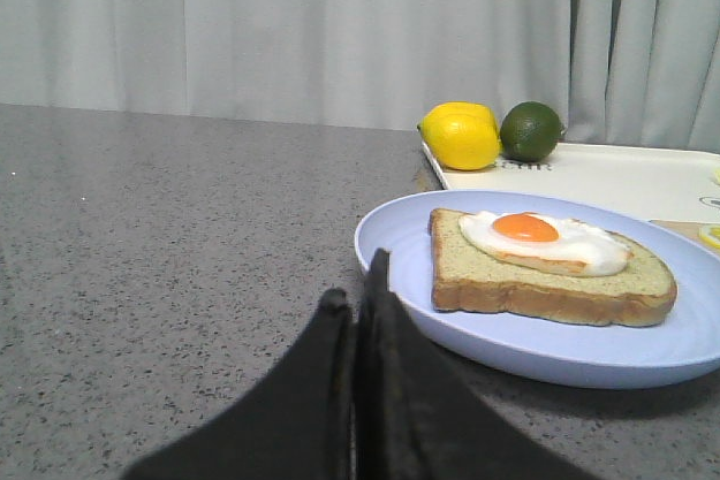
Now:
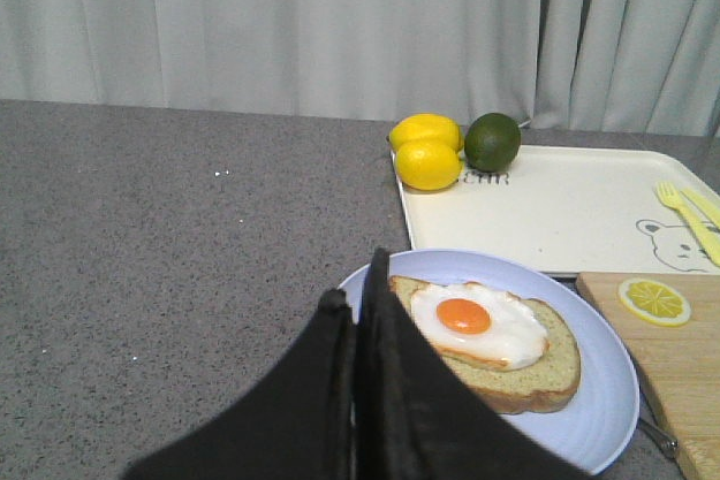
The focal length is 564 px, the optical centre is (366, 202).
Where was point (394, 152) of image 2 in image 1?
[425, 138]
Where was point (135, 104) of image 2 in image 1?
[156, 111]
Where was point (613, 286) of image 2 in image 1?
[692, 230]
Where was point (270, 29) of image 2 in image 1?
[297, 31]
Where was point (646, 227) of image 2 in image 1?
[712, 202]
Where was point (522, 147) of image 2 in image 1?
[561, 145]
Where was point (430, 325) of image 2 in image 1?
[485, 238]
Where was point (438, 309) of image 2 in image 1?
[494, 224]
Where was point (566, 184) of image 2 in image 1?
[614, 171]
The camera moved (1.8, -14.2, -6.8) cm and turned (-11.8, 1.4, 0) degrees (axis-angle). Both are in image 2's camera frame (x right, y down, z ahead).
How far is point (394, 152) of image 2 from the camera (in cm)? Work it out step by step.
In image 1: (425, 138)
Lens distortion: small
Without the rotation = (425, 138) rotated by (11.8, -1.4, 0) degrees = (413, 16)
Shift in y = 16 − 152 = -136 px
Pixels from centre = 16 − 202 = -186 px
Depth = (focal length × move down − pixels from centre × move ahead) / shift = (564 × (-14.2) − (-186) × (-6.8)) / (-136) = (-8008.8 − 1264.8) / (-136) = -9273.6 / (-136) = 68.2 cm
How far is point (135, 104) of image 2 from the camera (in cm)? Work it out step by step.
In image 1: (156, 111)
Lens distortion: small
Without the rotation = (156, 111) rotated by (11.8, -1.4, 0) degrees = (127, -16)
Shift in y = -16 − 104 = -120 px
Pixels from centre = -16 − 202 = -218 px
Depth = (focal length × move down − pixels from centre × move ahead) / shift = (564 × (-14.2) − (-218) × (-6.8)) / (-120) = (-8008.8 − 1482.4) / (-120) = -9491.2 / (-120) = 79.1 cm
